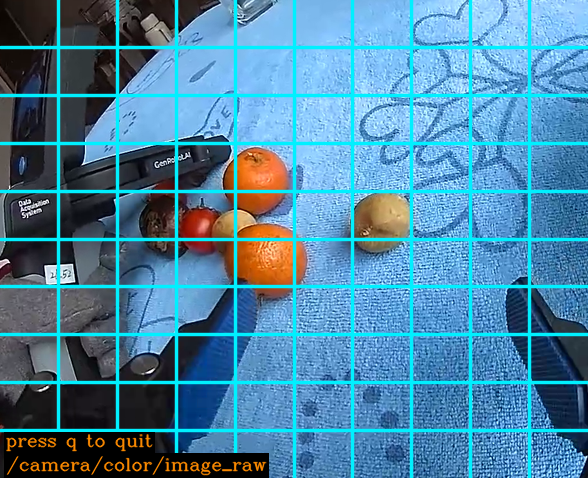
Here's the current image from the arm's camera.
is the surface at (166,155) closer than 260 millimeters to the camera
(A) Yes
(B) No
A

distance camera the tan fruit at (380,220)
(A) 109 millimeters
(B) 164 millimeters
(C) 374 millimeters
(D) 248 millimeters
B

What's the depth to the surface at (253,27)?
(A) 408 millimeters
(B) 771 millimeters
A

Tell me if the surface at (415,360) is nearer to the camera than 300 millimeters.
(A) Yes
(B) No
A

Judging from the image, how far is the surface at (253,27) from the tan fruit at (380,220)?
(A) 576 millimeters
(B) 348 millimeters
B

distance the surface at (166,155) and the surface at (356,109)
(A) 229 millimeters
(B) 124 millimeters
B

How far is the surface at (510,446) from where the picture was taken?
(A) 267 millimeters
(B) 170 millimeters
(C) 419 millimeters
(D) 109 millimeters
D

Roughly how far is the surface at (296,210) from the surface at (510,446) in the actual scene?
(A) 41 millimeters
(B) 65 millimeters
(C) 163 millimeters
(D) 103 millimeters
C

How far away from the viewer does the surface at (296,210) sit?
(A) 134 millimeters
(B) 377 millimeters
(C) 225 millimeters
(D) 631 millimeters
C

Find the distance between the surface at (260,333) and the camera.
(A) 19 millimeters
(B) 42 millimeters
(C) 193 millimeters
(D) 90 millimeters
C

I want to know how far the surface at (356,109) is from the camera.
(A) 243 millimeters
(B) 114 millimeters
A

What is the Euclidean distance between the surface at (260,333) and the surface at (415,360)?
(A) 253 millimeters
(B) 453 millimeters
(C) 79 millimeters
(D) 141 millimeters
C

